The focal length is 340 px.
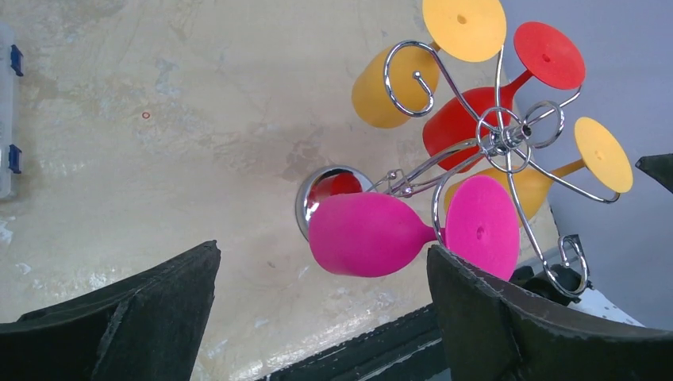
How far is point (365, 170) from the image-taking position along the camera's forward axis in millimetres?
591

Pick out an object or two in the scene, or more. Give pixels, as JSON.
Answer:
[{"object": "magenta plastic wine glass", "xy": [369, 234]}]

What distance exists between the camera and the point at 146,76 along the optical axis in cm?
46.6

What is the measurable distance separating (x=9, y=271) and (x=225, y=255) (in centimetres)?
22.4

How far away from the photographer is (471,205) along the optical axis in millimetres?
212

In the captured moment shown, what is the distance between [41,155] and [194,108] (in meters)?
0.19

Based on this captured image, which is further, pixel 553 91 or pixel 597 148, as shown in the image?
pixel 553 91

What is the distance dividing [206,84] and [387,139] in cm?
31.7

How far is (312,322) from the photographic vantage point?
0.50 metres

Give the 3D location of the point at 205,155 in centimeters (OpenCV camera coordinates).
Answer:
(-19.3, -5.3, 47.9)

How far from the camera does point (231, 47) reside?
1.740ft

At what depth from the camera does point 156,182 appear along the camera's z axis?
445mm

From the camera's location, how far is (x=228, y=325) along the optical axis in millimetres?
447

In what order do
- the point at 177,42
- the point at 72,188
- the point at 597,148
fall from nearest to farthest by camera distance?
the point at 597,148 < the point at 72,188 < the point at 177,42

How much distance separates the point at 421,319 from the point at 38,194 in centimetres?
56.3

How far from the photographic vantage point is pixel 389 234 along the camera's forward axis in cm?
26.4

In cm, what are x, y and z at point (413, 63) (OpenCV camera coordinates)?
(6.9, -12.5, 32.8)
